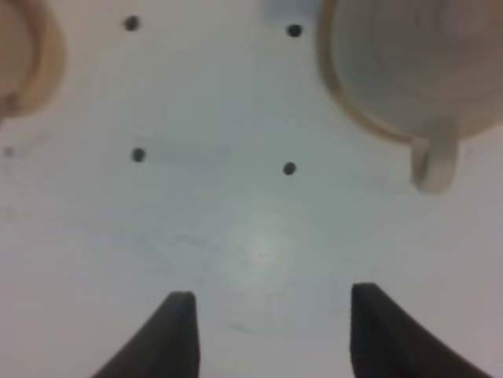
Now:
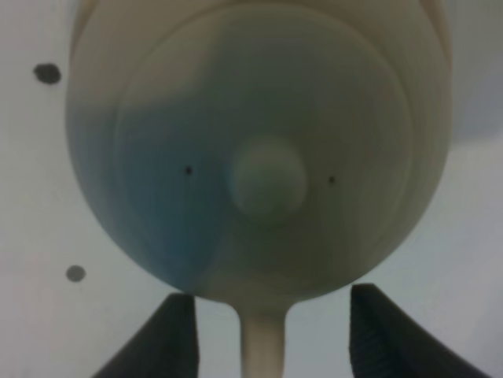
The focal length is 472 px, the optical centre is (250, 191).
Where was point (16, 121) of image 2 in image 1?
[272, 62]
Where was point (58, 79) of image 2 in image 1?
[301, 34]
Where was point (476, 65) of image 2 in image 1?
out of view
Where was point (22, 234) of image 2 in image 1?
[262, 140]
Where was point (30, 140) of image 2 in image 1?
[278, 74]
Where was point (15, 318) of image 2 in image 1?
[247, 204]
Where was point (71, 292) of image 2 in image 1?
[287, 184]
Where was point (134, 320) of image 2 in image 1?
[327, 208]
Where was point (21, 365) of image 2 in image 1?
[244, 242]
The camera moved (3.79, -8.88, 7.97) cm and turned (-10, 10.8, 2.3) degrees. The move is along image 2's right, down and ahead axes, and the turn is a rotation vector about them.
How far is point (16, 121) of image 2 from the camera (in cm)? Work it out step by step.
In image 1: (272, 62)
Lens distortion: small
Corrected for the turn = (272, 62) rotated by (10, -10.8, -2.3) degrees = (173, -33)
Shift in x = 173 − 16 = 157 px
Pixels from centre = 173 − 250 = -77 px
Depth = (focal length × move right − pixels from centre × move ahead) ÷ shift = (472 × 3.79 − (-77) × 7.97) ÷ 157 = (1788.88 − (-613.69)) ÷ 157 = 2402.57 ÷ 157 = 15.3 cm
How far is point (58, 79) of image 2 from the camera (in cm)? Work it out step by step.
In image 1: (301, 34)
Lens distortion: small
Corrected for the turn = (301, 34) rotated by (10, -10.8, -2.3) degrees = (203, -64)
Shift in x = 203 − 58 = 145 px
Pixels from centre = 203 − 250 = -47 px
Depth = (focal length × move right − pixels from centre × move ahead) ÷ shift = (472 × 3.79 − (-47) × 7.97) ÷ 145 = (1788.88 − (-374.59)) ÷ 145 = 2163.47 ÷ 145 = 14.9 cm
